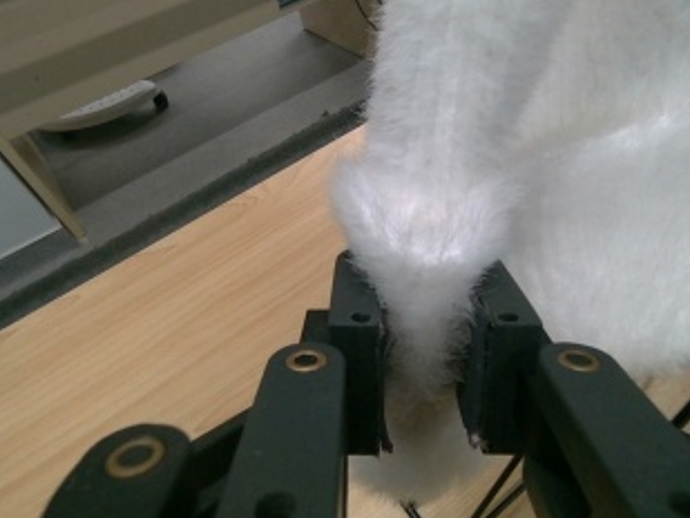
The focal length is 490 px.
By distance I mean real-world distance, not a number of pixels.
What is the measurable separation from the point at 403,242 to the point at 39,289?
143.9cm

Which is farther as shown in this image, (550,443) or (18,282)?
(18,282)

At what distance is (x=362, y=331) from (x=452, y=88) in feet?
0.15

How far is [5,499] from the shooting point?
30.3cm

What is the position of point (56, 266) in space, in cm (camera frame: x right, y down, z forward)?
(-75.1, 2.1, 129.1)

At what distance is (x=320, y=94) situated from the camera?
1.66m

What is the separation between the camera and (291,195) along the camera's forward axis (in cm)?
44.4

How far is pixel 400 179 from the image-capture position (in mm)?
92

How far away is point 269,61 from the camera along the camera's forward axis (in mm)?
1866

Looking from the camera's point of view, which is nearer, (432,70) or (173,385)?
(432,70)

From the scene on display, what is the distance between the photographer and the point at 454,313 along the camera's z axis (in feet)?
0.29

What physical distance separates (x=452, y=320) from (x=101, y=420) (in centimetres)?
31.2

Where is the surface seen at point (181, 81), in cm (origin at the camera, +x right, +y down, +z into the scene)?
(-61.8, -67.5, 186.1)

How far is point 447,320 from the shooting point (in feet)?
0.29

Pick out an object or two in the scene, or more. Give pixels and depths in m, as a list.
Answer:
- fleece (606, 179): 0.123 m

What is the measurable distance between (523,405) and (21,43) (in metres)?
1.32

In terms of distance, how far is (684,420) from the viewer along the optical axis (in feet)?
0.86
